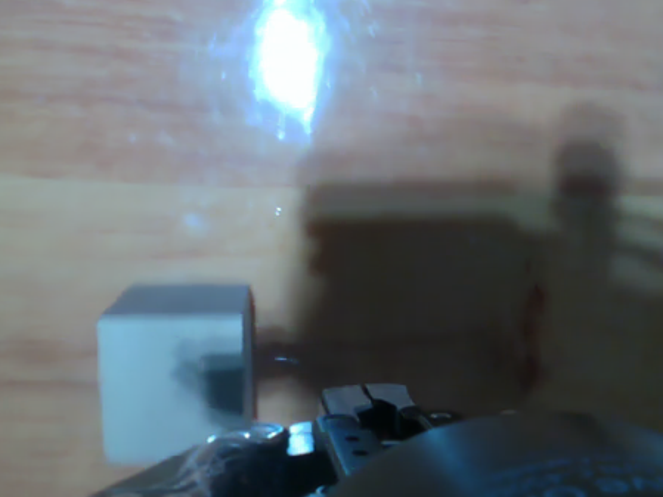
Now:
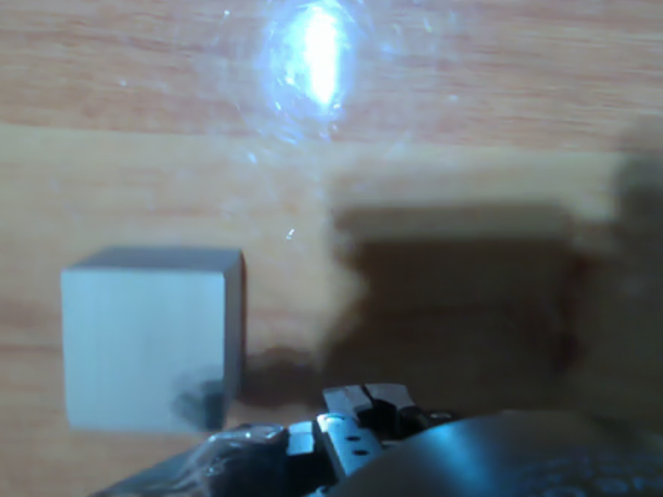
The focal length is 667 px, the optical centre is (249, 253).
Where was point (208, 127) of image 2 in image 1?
[213, 177]
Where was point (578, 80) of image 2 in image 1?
[537, 130]
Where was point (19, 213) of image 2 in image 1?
[41, 257]
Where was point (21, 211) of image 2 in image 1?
[42, 256]
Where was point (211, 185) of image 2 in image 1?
[217, 228]
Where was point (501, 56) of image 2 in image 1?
[470, 110]
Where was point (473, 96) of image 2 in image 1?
[447, 145]
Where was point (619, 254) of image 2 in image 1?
[577, 279]
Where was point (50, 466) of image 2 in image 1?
[74, 486]
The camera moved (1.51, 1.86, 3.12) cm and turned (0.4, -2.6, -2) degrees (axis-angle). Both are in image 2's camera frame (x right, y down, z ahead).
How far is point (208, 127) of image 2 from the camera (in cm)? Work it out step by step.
Match in image 1: (213, 177)
Lens distortion: small
Without the rotation = (213, 177) rotated by (-0.4, 2.6, 2) degrees = (246, 181)
Disparity in y = 181 - 127 = 54 px
Pixels from centre = 181 - 253 = -72 px
Depth = (focal length * move down - pixels from centre * move ahead) / disparity = (667 * 1.86 - (-72) * 3.12) / 54 = (1240.62 - (-224.64)) / 54 = 1465.26 / 54 = 27.1 cm
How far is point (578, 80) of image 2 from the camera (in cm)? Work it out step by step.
Match in image 1: (537, 130)
Lens distortion: small
Without the rotation = (537, 130) rotated by (-0.4, 2.6, 2) degrees = (577, 143)
Disparity in y = 143 - 80 = 63 px
Pixels from centre = 143 - 253 = -110 px
Depth = (focal length * move down - pixels from centre * move ahead) / disparity = (667 * 1.86 - (-110) * 3.12) / 63 = (1240.62 - (-343.2)) / 63 = 1583.82 / 63 = 25.1 cm
